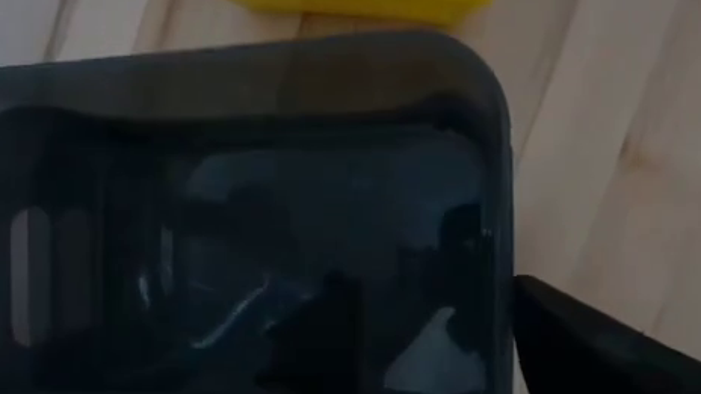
What's the distance from my viewpoint to the spot at pixel (43, 47)? No need to be exact. Use a full sentence.
Answer:
The spot at pixel (43, 47) has a depth from the camera of 296 mm.
Give me the depth of the spot at pixel (651, 266). No need to be exact. Use a full sentence.
Answer:
The distance between the camera and the spot at pixel (651, 266) comes out to 237 mm.
The spot at pixel (314, 357) is how far from the camera? No need to be exact. Use a full sentence.
Answer:
In camera coordinates, the spot at pixel (314, 357) has a depth of 68 mm.
Estimate how far the spot at pixel (555, 52) lies from the spot at pixel (469, 30) in the physical scene. No need to be exact. Use a full sentence.
Answer:
The segment joining the spot at pixel (469, 30) and the spot at pixel (555, 52) has a length of 46 mm.
How far apart are the spot at pixel (697, 83) and the spot at pixel (314, 357) in real space, point to point? No need to be exact. Use a full sentence.
Answer:
The distance from the spot at pixel (697, 83) to the spot at pixel (314, 357) is 259 mm.
